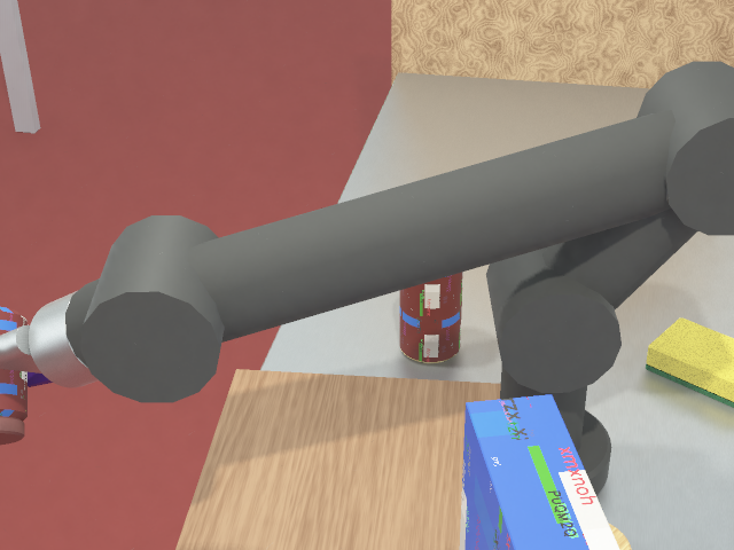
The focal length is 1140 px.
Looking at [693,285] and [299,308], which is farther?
[693,285]

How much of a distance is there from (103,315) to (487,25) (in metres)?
1.18

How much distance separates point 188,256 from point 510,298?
0.27 meters

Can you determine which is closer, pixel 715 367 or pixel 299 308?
pixel 299 308

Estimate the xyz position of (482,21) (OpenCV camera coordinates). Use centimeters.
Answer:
(18.5, -40.9, 183.2)

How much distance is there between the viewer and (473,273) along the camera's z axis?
1.37 metres

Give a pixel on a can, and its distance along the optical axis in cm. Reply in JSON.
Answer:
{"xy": [431, 320], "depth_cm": 118.2}

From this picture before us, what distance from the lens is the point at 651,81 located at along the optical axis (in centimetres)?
182.9

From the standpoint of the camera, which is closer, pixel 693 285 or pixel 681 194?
pixel 681 194

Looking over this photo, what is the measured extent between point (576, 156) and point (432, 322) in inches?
14.26

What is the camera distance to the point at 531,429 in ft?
2.33

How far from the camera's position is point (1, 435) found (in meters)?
1.00

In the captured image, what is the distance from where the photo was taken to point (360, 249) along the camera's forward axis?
2.768ft

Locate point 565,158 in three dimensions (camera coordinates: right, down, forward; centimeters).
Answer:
(15.1, -8.8, 86.2)

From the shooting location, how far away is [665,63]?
5.933ft

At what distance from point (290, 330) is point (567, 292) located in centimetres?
43.9

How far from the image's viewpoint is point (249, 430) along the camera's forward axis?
112.8 cm

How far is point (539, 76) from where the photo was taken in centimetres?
186.1
